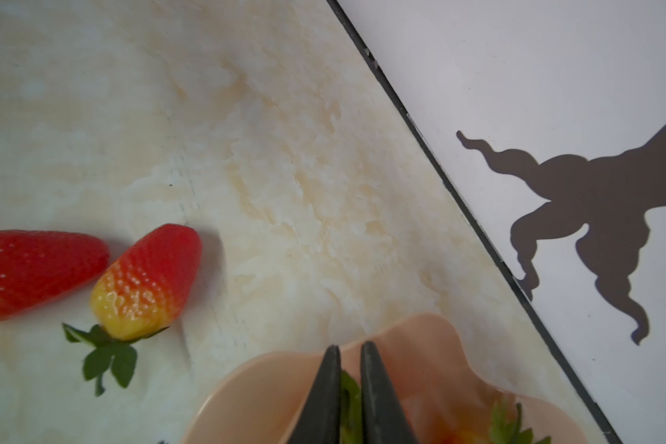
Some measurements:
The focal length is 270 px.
Input: Before approaching the slim red strawberry near (43, 264), how far must I move horizontally and vertically to be lined up, in cm?
Output: 14.7 centimeters to the left, 1.0 centimeters up
